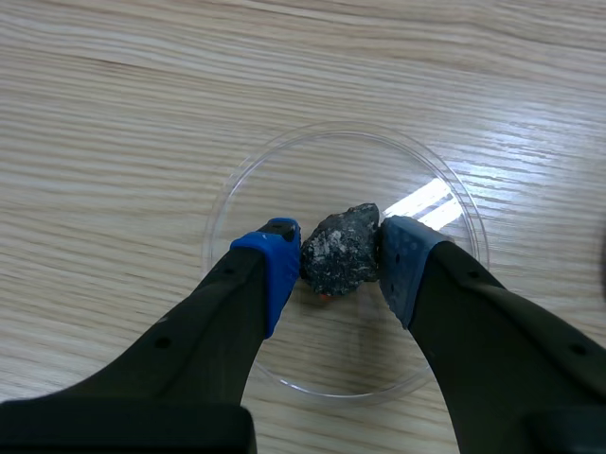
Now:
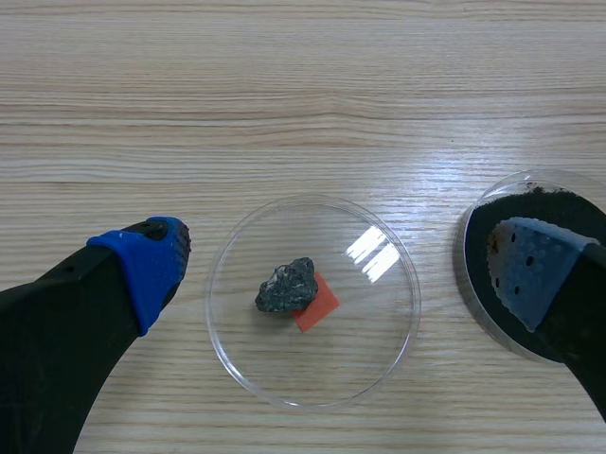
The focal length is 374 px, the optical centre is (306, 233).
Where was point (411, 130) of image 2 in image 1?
[576, 63]
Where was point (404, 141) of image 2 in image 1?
[564, 77]
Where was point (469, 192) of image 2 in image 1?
out of view
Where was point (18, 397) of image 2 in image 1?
on the gripper
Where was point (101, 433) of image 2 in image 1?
hidden
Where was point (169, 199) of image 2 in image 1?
[239, 104]
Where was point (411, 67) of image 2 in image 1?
out of view
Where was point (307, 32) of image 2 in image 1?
out of view
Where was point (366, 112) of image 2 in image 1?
[518, 28]
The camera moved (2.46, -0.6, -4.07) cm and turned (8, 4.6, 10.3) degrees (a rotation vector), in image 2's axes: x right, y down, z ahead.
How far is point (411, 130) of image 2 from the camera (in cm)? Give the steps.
In image 1: (576, 63)
Lens distortion: small
Without the rotation = (576, 63) rotated by (-8, -4.6, -10.3) degrees = (493, 91)
Shift in x = 493 - 411 = 82 px
Pixels from centre = 493 - 306 = 187 px
Depth = (focal length * move right - pixels from centre * move ahead) / shift = (374 * 2.46 - 187 * (-4.07)) / 82 = (920.04 - (-761.09)) / 82 = 1681.13 / 82 = 20.5 cm
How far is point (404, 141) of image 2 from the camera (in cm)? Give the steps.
In image 1: (564, 77)
Lens distortion: small
Without the rotation = (564, 77) rotated by (-8, -4.6, -10.3) degrees = (486, 104)
Shift in x = 486 - 404 = 82 px
Pixels from centre = 486 - 306 = 180 px
Depth = (focal length * move right - pixels from centre * move ahead) / shift = (374 * 2.46 - 180 * (-4.07)) / 82 = (920.04 - (-732.6)) / 82 = 1652.64 / 82 = 20.2 cm
